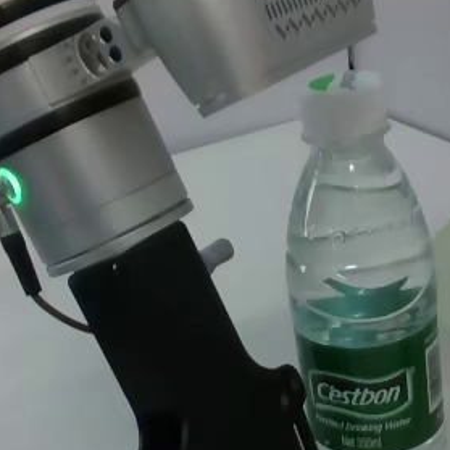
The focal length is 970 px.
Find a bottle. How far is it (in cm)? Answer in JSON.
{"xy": [360, 250], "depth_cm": 37.0}
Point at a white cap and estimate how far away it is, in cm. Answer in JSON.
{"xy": [342, 107], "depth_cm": 34.9}
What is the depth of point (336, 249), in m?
0.372
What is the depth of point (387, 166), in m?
0.370
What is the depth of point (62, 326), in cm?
63.0
